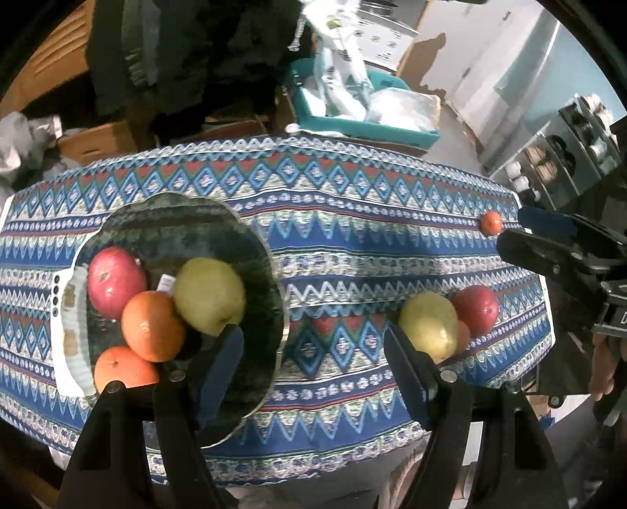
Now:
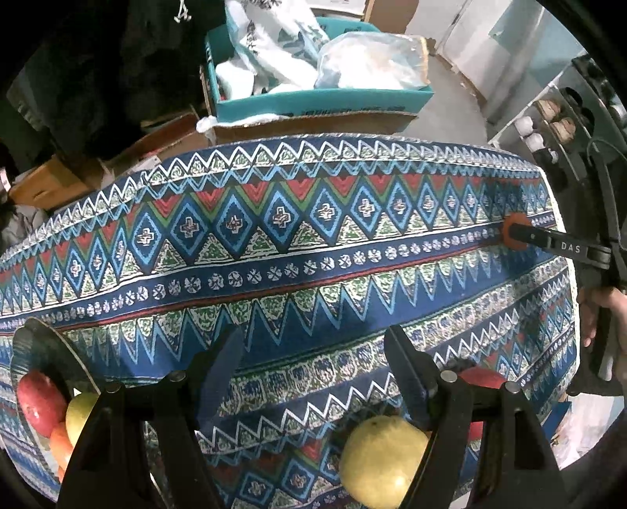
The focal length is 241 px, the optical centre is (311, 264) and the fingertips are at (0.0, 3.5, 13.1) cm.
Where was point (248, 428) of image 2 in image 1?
[344, 289]
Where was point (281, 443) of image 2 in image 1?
[361, 307]
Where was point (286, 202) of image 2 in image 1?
[364, 176]
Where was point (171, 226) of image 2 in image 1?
[305, 169]
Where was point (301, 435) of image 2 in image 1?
[372, 304]
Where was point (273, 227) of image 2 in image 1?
[357, 186]
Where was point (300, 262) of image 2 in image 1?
[371, 206]
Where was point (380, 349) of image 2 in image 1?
[412, 264]
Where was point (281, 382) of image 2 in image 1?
[363, 264]
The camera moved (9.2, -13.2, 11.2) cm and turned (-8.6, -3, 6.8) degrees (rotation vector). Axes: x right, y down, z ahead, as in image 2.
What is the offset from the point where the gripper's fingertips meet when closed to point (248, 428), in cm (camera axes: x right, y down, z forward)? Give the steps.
In image 1: (344, 289)
Lens distortion: too large to triangulate
Depth ≈ 13.6 cm
Right of the camera ≈ -4.4 cm
Down from the camera ≈ 11.6 cm
From the fingertips = (right, down, depth) - fingertips = (-4.4, 11.6, 13.6) - (0.0, 3.5, 13.1) = (-4.4, 8.1, 0.5) cm
If I closed now, would that point be between the fingertips? no
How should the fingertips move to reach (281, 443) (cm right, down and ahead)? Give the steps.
In image 1: (361, 307)
Lens distortion: too large to triangulate
Depth ≈ 14.1 cm
Right of the camera ≈ -2.2 cm
Down from the camera ≈ 13.3 cm
From the fingertips = (right, down, depth) - fingertips = (-2.2, 13.3, 14.1) - (0.0, 3.5, 13.1) = (-2.2, 9.8, 1.0) cm
If I closed now, would that point be between the fingertips? no
